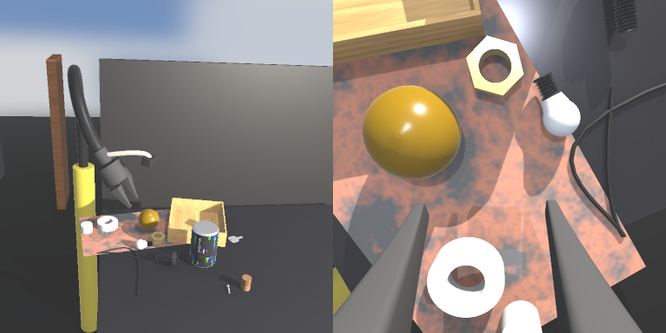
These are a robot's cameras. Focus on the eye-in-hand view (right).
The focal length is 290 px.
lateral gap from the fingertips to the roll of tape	3 centimetres to the left
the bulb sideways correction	5 centimetres to the right
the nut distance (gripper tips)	13 centimetres
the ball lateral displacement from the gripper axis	5 centimetres to the left
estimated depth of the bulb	22 centimetres
